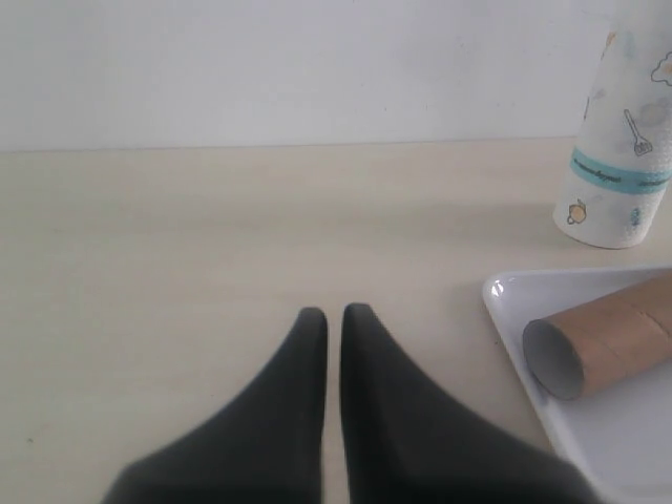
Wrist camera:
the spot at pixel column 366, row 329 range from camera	103 millimeters
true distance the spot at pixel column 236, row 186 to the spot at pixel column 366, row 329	454 millimeters
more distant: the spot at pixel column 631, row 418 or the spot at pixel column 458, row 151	The spot at pixel column 458, row 151
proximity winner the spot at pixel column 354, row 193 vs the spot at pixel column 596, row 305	The spot at pixel column 596, row 305
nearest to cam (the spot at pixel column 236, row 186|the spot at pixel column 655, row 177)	The spot at pixel column 655, row 177
